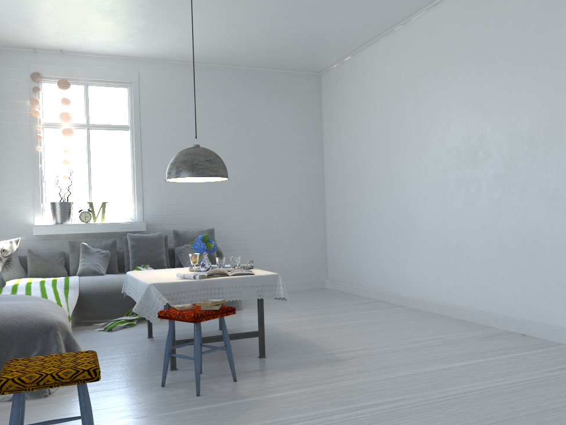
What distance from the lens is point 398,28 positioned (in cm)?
684

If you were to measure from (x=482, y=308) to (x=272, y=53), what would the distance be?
184 inches

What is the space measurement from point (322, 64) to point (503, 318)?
496 cm

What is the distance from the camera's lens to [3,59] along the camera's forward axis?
7105mm

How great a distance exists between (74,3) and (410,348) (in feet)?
16.7

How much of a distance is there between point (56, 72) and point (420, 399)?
657cm

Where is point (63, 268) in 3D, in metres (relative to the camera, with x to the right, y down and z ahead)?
(-2.91, 0.74, 6.85)

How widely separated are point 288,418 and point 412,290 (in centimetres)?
396

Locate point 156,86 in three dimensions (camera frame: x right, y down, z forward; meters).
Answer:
(-1.92, -1.92, 7.89)

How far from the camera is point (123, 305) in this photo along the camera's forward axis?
20.6 feet

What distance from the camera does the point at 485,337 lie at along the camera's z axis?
194 inches

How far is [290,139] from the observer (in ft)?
28.6

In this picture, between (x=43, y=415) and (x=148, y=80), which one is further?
(x=148, y=80)

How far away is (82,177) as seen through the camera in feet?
24.7

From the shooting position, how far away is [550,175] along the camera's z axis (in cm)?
474

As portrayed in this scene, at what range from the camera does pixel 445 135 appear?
19.8 ft

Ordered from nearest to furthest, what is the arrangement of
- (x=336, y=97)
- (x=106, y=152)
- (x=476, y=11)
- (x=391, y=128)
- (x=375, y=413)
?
1. (x=375, y=413)
2. (x=476, y=11)
3. (x=391, y=128)
4. (x=106, y=152)
5. (x=336, y=97)

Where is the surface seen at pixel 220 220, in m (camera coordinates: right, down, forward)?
(-0.99, 0.12, 8.21)

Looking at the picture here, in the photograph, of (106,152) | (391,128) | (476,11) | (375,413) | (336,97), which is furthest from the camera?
(336,97)

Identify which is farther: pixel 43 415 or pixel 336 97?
pixel 336 97

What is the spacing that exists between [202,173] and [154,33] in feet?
10.3

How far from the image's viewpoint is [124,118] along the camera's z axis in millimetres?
7767
